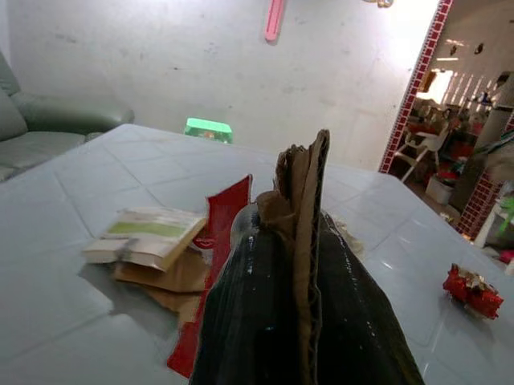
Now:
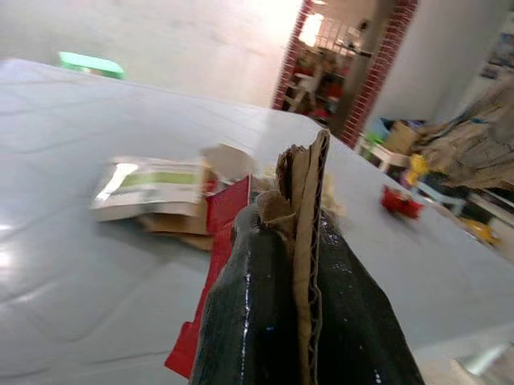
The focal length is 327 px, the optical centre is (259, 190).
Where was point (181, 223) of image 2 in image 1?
[151, 276]
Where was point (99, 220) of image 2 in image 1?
[86, 262]
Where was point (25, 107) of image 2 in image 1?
[106, 161]
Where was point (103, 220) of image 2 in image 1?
[88, 262]
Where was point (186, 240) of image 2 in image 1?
[150, 294]
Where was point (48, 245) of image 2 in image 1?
[25, 279]
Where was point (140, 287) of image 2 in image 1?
[71, 335]
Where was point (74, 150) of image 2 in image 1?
[117, 197]
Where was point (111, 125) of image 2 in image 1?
[167, 177]
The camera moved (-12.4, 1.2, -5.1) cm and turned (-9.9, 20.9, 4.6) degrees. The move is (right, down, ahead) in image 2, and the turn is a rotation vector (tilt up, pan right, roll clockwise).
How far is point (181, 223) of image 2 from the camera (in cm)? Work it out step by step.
In image 1: (151, 276)
Lens distortion: small
With the camera's turn undone = (151, 276) rotated by (9.9, -20.9, -4.6) degrees = (7, 244)
Shift in x = 7 - 181 = -174 px
Pixels from centre = 7 - 259 = -252 px
Depth = (focal length * move right - pixels from centre * move ahead) / shift = (327 * (-12.4) - (-252) * (-5.1)) / (-174) = (-4054.8 - 1285.2) / (-174) = -5340 / (-174) = 30.7 cm
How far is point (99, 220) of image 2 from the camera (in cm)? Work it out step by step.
In image 1: (86, 262)
Lens distortion: small
With the camera's turn undone = (86, 262) rotated by (9.9, -20.9, -4.6) degrees = (-97, 241)
Shift in x = -97 - 99 = -196 px
Pixels from centre = -97 - 259 = -356 px
Depth = (focal length * move right - pixels from centre * move ahead) / shift = (327 * (-12.4) - (-356) * (-5.1)) / (-196) = (-4054.8 - 1815.6) / (-196) = -5870.4 / (-196) = 30.0 cm
